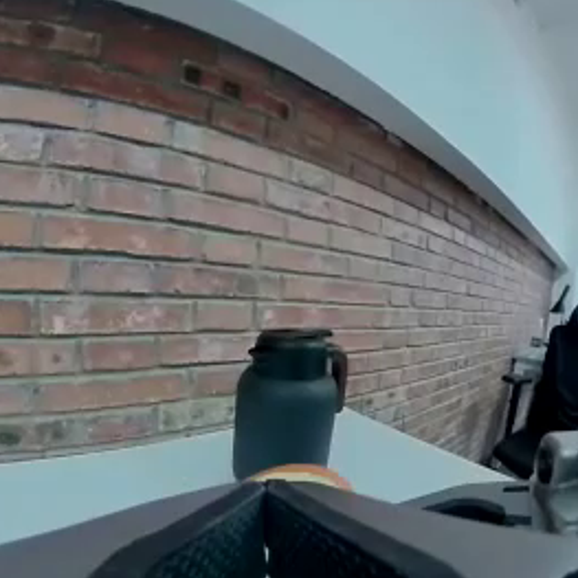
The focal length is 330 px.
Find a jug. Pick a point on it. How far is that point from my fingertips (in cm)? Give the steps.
Where the fingertips would meet: pixel (289, 483), depth ≈ 11.0 cm
Jug: pixel (291, 396), depth ≈ 39.3 cm
Forward = object depth − fingertip depth = 39.3 − 11.0 = 28.3 cm
Right of the fingertips ≈ 2.1 cm
Down from the fingertips ≈ 2.5 cm
Straight-line distance = √(forward² + right² + down²) = √(28.3² + 2.1² + 2.5²) = 28.5 cm
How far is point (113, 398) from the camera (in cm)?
48.1
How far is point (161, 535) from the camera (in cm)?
7.4
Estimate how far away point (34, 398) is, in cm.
41.2
